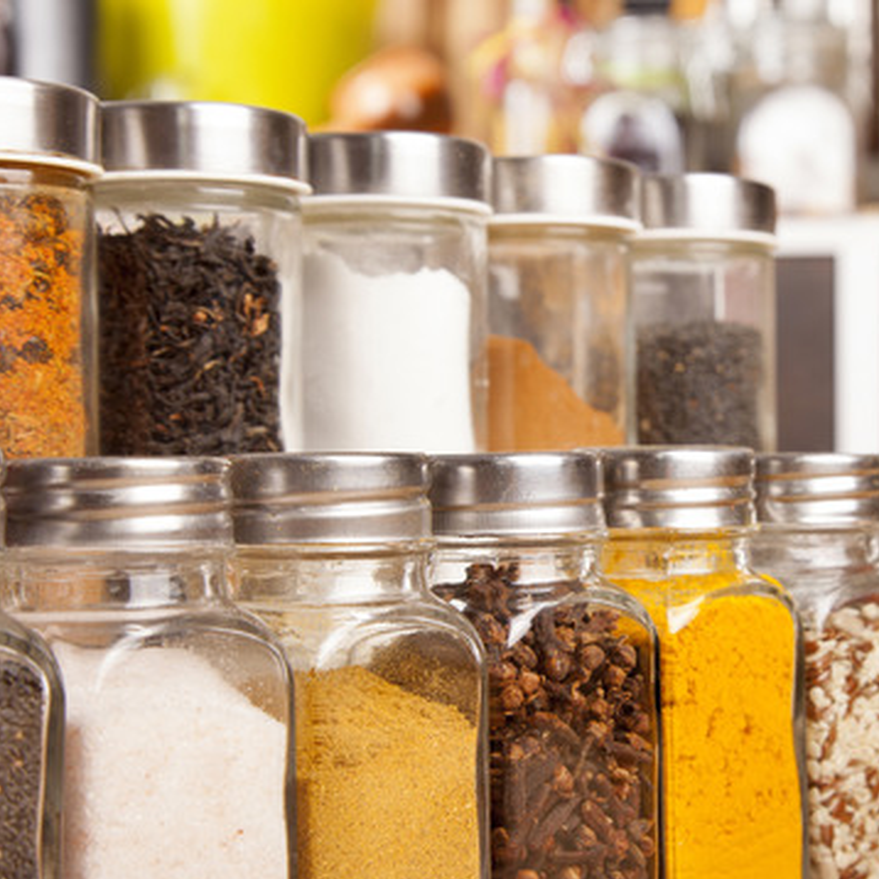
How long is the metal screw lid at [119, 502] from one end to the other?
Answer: Roughly 40 mm.
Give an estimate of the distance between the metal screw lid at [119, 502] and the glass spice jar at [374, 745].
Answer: Roughly 67 mm.
